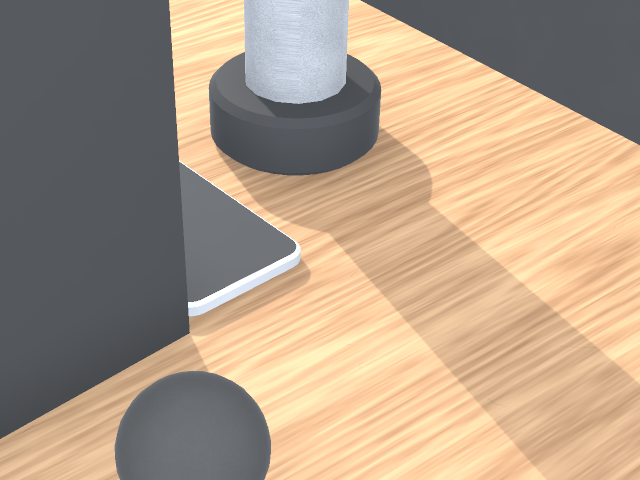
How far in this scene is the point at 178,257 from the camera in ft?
1.49

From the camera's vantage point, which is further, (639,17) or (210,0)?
(210,0)

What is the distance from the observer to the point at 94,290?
427mm

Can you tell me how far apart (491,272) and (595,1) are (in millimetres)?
278

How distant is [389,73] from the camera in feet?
2.24

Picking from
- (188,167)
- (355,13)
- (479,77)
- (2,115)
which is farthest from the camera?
(355,13)

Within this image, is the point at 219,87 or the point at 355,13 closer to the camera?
the point at 219,87

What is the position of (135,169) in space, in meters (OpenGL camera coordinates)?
(-0.070, 0.027, -0.414)

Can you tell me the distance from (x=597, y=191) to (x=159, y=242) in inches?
10.04

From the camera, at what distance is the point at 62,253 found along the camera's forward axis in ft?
1.33

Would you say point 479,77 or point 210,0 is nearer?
point 479,77

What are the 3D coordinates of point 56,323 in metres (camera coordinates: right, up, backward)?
(-0.101, -0.032, -0.420)

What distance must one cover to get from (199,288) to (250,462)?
137 mm

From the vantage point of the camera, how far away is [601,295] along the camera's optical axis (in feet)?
1.67

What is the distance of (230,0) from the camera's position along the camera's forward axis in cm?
76.9

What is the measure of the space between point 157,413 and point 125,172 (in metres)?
0.10

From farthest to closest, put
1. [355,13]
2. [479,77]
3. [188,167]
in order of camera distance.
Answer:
[355,13] → [479,77] → [188,167]

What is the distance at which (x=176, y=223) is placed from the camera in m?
0.44

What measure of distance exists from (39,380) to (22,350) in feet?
0.06

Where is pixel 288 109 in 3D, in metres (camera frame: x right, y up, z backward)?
(-0.017, 0.068, -0.573)

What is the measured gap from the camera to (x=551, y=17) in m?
0.75

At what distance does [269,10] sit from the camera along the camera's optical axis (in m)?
0.55

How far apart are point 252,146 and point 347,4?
0.09 meters
